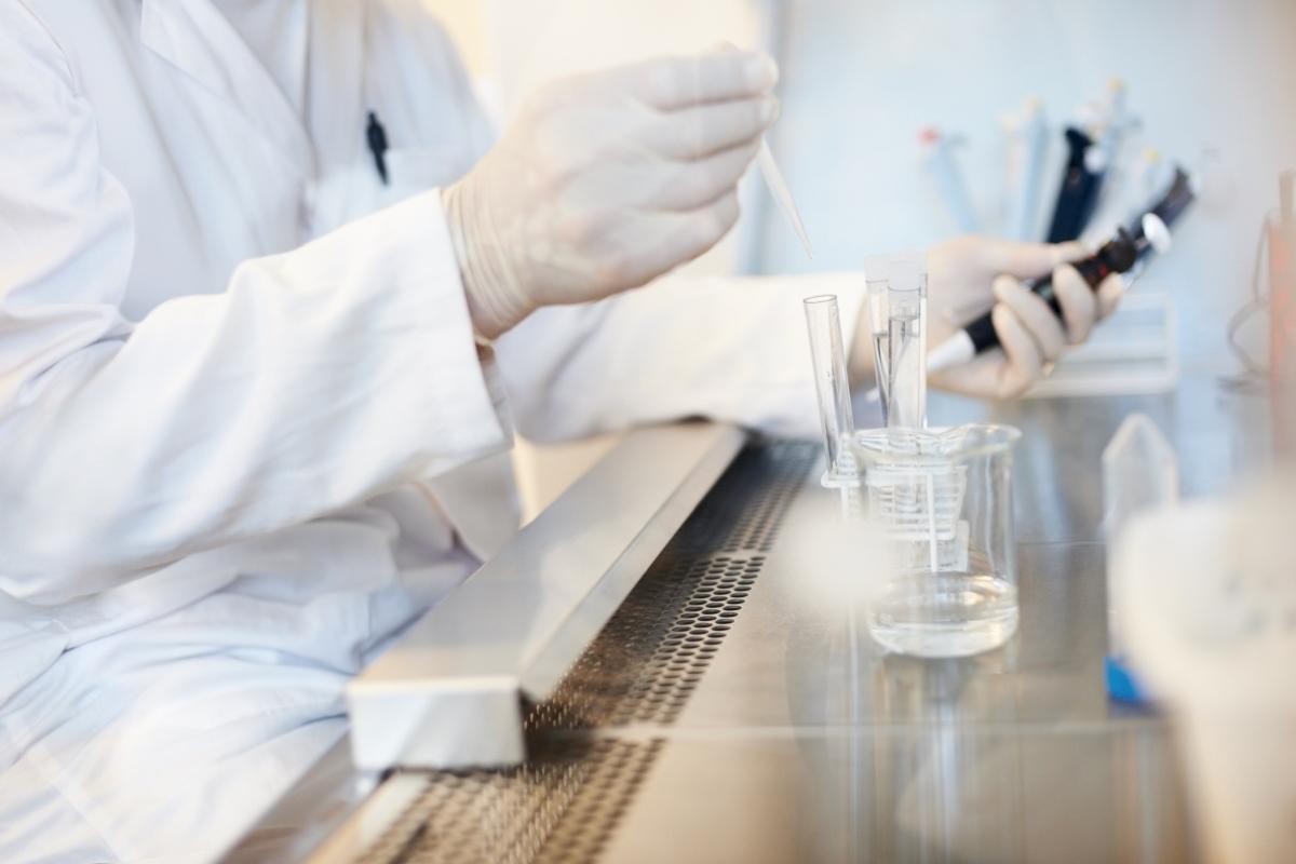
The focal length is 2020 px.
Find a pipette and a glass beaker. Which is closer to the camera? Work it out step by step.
Pipette: at (1088, 270), depth ≈ 129.5 cm
Glass beaker: at (941, 535), depth ≈ 96.4 cm
Compare the depths: 96.4 < 129.5
Closer: glass beaker
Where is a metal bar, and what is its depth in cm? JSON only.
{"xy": [530, 606], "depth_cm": 96.5}
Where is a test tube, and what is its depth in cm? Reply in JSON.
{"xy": [831, 388], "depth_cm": 108.4}
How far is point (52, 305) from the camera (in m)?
1.114
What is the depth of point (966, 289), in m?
1.307
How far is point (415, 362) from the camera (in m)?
1.125
